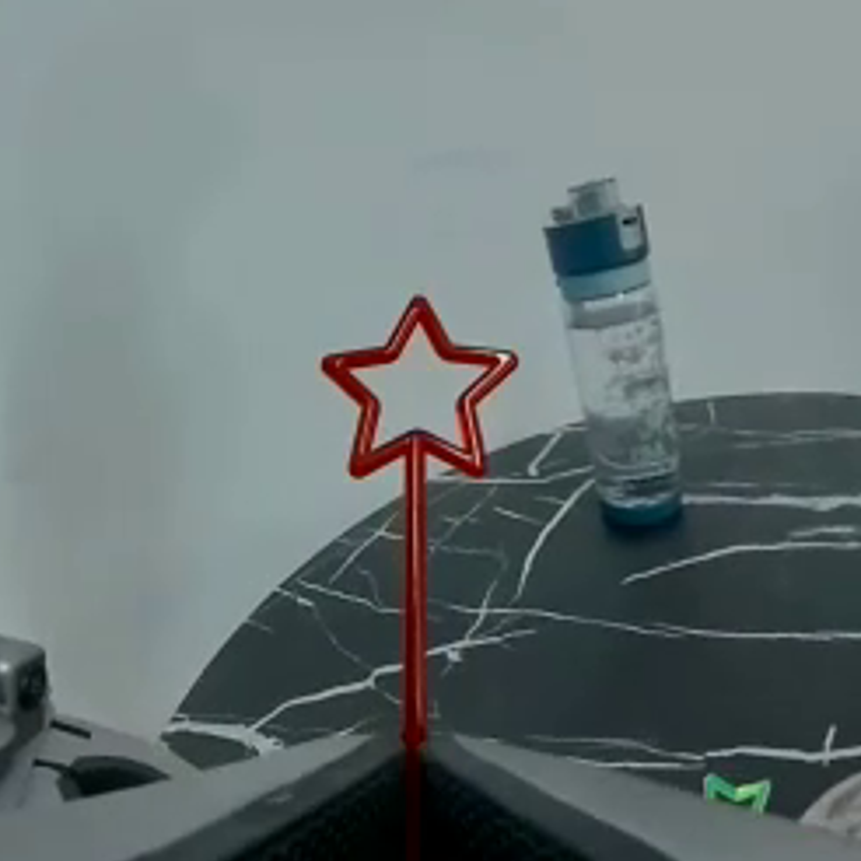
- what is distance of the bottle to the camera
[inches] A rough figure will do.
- 12 inches
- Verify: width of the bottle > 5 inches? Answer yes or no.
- no
